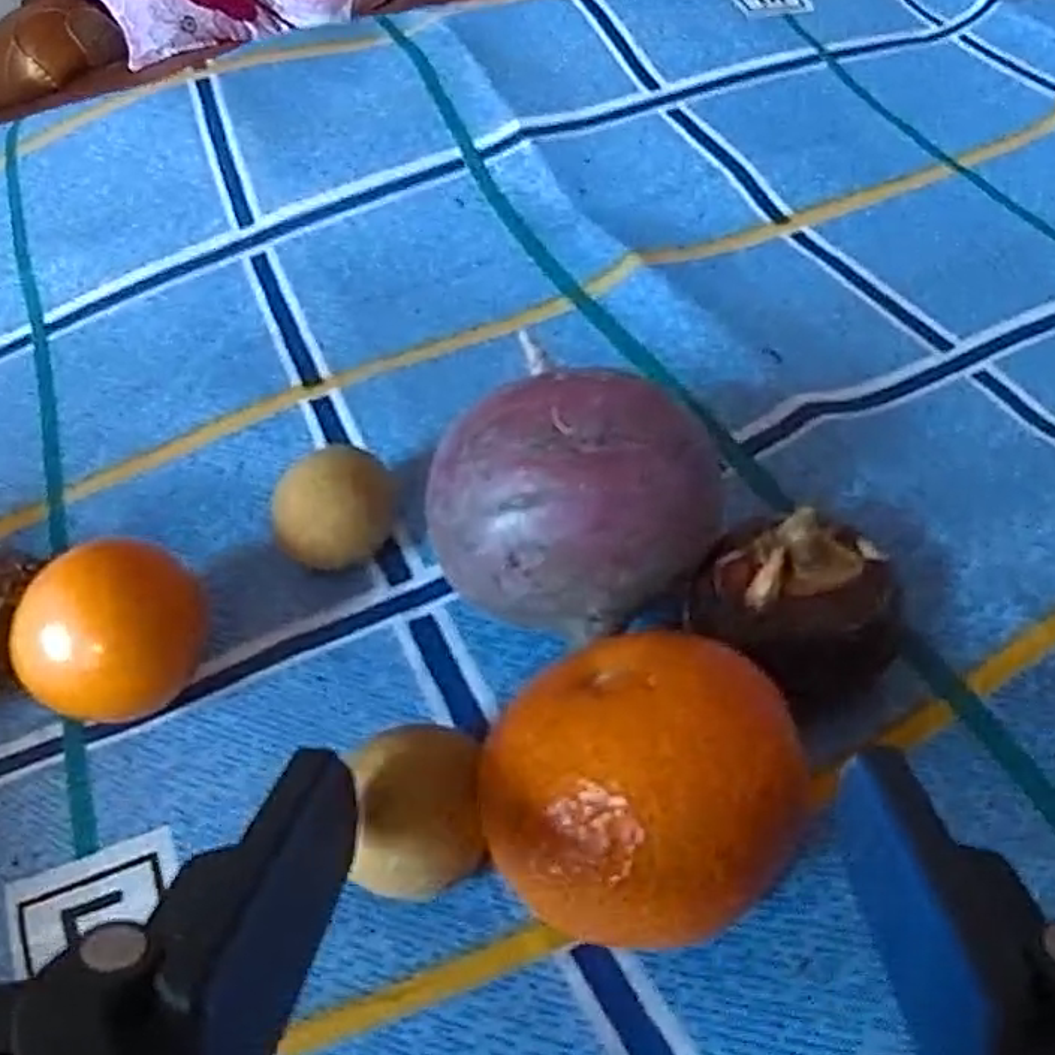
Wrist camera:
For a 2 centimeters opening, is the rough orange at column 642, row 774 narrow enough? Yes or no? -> no
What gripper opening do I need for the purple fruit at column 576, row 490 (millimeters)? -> I'd put it at 50 millimeters.
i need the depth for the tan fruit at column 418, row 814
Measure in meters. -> Close to 0.128 meters.
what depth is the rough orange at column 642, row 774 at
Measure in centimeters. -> 11.2 centimeters.
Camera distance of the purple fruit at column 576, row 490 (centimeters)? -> Somewhere near 14.5 centimeters.
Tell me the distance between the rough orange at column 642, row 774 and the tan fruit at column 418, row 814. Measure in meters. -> Just about 0.037 meters.
